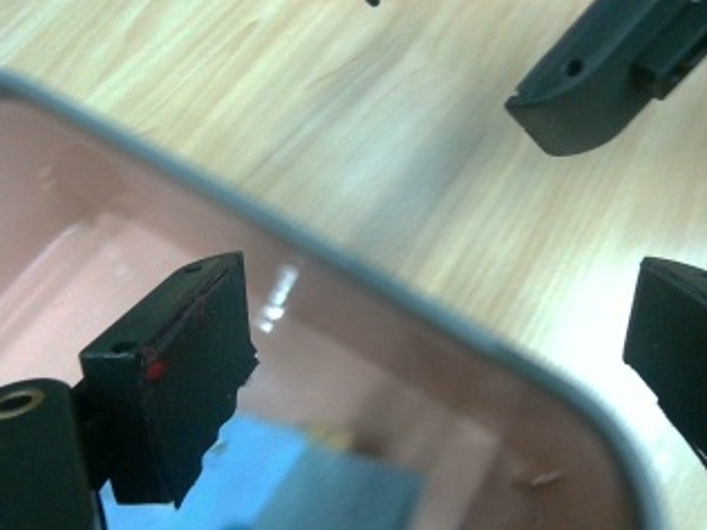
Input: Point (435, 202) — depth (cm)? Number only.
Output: 24.1
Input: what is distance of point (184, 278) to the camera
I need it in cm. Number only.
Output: 9.0
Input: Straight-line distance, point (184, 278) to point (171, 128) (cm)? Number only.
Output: 20.9
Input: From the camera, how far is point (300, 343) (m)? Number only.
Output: 0.215
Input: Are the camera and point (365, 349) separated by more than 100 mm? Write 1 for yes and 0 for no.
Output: 1
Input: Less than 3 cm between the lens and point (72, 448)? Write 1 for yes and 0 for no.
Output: 0
